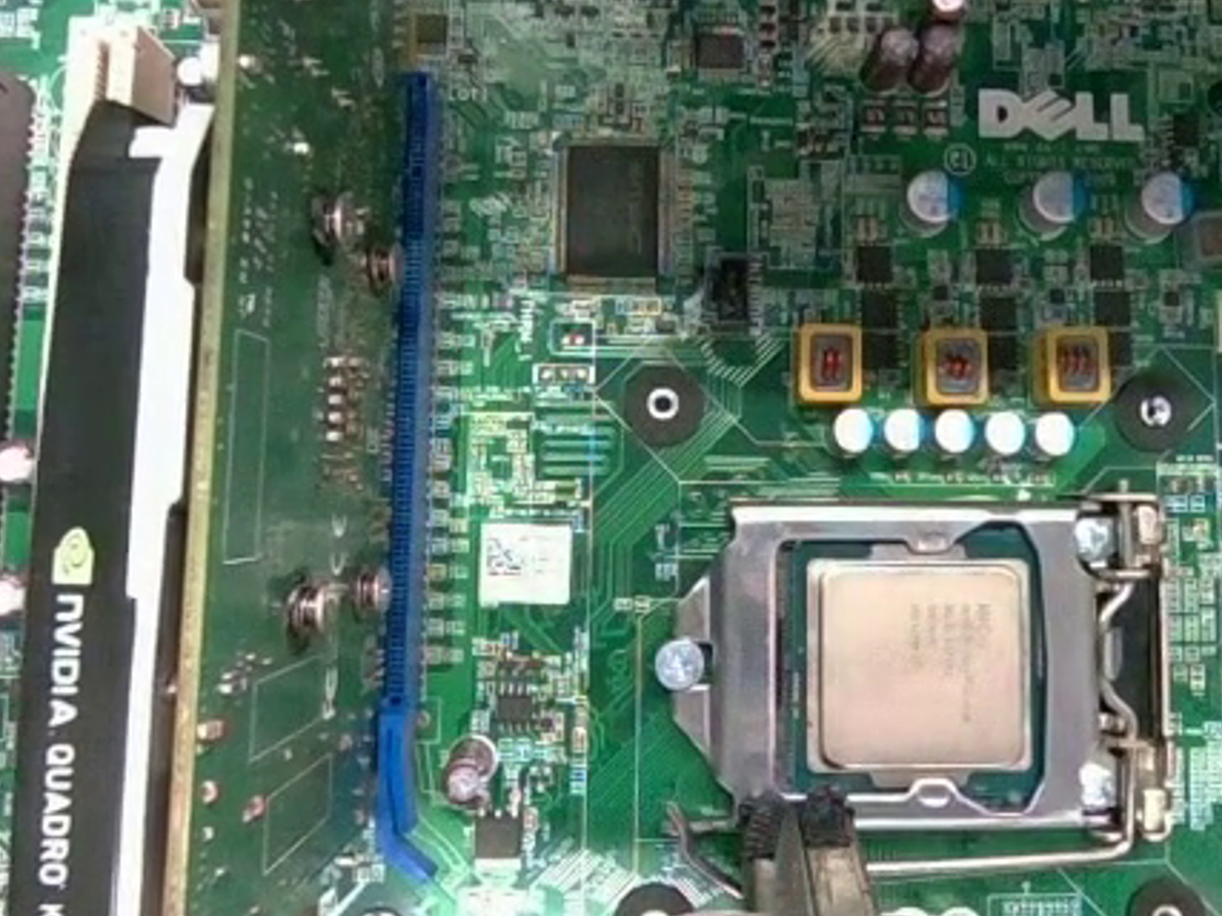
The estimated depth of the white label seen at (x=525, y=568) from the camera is 6.5 inches.
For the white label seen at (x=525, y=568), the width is 0.5 inches.
